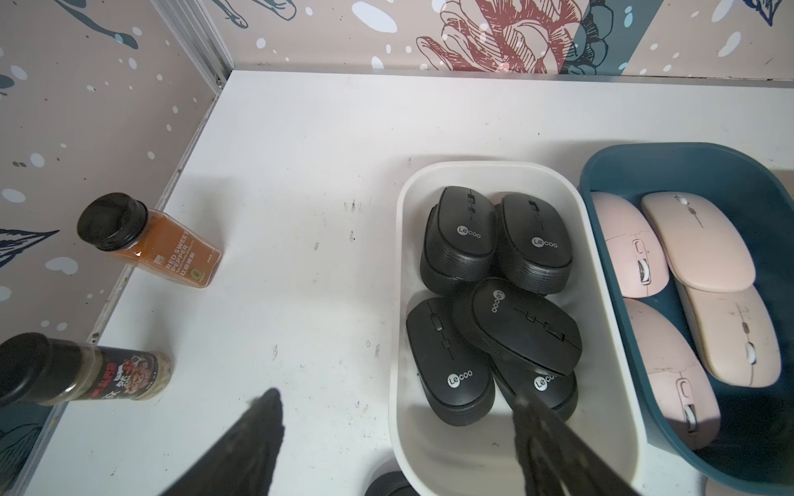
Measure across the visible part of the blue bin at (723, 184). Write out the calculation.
Actual span ≈ 24.8 cm
Opposite edges: (686, 143), (686, 460)
Apparent span = 460 − 143 = 317 px
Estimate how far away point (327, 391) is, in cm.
25.3
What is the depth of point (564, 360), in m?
0.204
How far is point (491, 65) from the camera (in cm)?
43.3
